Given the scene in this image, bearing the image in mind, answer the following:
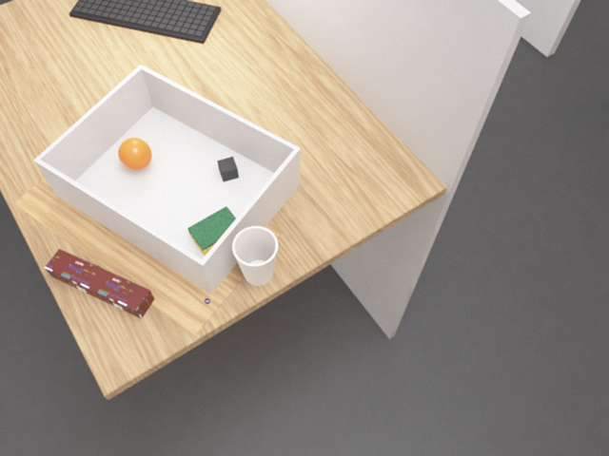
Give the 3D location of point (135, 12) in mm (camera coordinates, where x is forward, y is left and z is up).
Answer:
(1449, 423, 540)

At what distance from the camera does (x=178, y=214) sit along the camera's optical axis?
116.4cm

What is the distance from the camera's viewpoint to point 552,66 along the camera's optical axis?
267.0 centimetres

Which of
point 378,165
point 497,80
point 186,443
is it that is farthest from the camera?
point 186,443

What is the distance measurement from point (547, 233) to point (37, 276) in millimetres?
1909

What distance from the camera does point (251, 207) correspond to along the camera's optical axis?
103.9 cm

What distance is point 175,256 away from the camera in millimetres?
1026

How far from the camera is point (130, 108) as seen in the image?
1.243 meters

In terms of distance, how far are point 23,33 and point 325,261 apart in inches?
38.10

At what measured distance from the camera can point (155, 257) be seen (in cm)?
111.2

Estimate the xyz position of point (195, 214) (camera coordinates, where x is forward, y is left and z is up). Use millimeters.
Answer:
(1165, 219, 28)

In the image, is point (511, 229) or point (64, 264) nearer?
point (64, 264)

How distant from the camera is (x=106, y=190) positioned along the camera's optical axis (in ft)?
3.908

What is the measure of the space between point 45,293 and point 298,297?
0.903 meters

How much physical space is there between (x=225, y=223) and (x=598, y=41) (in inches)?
95.35

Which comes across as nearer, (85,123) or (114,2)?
(85,123)

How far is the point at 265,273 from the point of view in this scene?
3.405 ft
